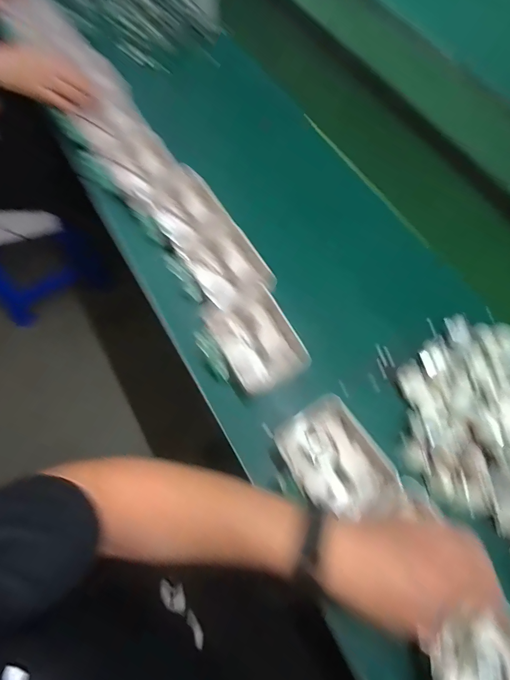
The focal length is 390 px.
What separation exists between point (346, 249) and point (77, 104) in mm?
587

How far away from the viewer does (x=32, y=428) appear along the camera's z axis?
127.9 centimetres

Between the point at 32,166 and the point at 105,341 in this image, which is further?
the point at 105,341

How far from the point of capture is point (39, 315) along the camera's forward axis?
4.317ft

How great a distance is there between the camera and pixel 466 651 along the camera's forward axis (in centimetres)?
38.6

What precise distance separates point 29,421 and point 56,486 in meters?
1.14

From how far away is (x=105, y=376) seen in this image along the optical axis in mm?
1369

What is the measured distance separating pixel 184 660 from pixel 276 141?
88.6 centimetres

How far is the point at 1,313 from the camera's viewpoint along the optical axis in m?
1.30

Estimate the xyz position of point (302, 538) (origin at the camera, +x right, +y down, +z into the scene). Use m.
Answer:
(0.038, 0.159, 0.310)

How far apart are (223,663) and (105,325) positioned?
1093 mm

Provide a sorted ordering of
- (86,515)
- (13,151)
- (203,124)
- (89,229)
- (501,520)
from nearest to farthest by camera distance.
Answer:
(86,515), (501,520), (203,124), (13,151), (89,229)

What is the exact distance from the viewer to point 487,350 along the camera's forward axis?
1.701 ft

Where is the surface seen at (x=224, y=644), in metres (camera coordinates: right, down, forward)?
(-0.041, 0.402, 0.509)

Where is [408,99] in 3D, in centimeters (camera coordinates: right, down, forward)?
(31.4, -49.2, 79.2)

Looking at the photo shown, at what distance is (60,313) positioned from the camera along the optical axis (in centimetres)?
132.3

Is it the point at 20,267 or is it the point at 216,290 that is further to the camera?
the point at 20,267

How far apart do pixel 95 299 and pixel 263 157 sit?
31.63 inches

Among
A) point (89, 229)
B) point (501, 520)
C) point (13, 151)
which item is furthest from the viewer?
point (89, 229)

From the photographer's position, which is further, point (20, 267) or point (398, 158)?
point (20, 267)

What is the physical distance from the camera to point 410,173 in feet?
2.64

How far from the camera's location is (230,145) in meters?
0.81

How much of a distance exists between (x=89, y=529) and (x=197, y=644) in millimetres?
291
